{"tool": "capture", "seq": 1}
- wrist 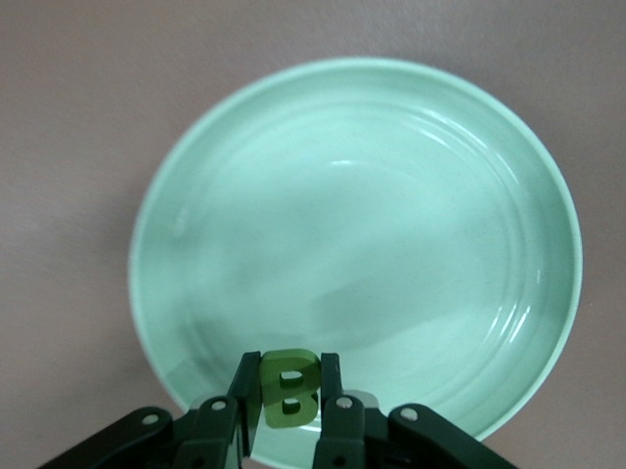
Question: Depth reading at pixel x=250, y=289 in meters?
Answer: 0.189 m

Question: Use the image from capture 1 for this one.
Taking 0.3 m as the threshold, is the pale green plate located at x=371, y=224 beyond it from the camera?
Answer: no

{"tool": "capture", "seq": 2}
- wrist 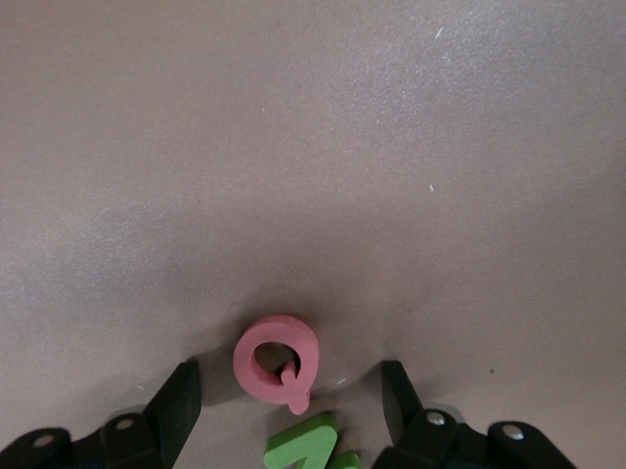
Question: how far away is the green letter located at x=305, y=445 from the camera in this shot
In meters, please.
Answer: 0.146 m

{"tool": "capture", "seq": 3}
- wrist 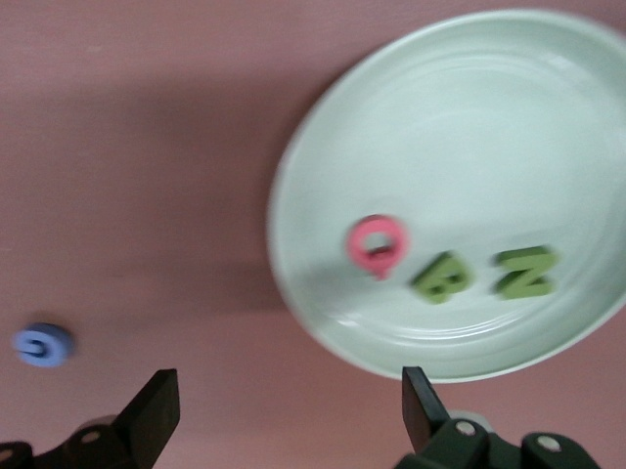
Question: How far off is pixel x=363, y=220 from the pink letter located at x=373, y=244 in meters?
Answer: 0.017 m

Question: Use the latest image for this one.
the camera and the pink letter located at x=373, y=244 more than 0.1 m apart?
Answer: yes

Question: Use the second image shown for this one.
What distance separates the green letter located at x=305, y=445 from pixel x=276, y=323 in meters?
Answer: 0.050 m

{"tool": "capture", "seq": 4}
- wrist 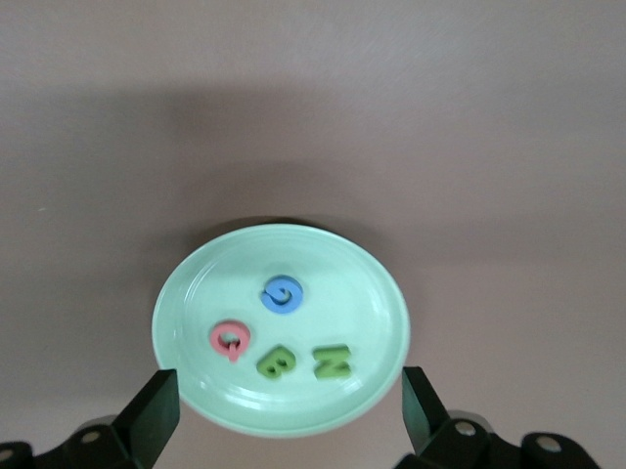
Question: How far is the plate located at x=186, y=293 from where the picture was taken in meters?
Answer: 0.293 m

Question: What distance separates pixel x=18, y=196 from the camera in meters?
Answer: 0.269 m

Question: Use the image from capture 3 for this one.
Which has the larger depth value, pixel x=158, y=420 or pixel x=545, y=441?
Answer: pixel x=158, y=420

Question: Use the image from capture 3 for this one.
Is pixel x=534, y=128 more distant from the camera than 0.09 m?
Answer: yes

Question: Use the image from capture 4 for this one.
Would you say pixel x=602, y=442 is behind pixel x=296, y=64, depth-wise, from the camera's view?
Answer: yes

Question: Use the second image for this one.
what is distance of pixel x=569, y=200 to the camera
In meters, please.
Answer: 0.136 m

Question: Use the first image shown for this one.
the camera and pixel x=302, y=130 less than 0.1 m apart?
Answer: no

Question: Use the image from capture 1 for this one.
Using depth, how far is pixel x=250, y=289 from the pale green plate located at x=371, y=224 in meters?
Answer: 0.068 m

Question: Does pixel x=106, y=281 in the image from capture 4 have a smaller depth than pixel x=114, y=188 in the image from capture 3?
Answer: no

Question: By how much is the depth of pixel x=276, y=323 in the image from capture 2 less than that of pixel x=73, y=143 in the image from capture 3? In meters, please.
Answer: 0.056 m

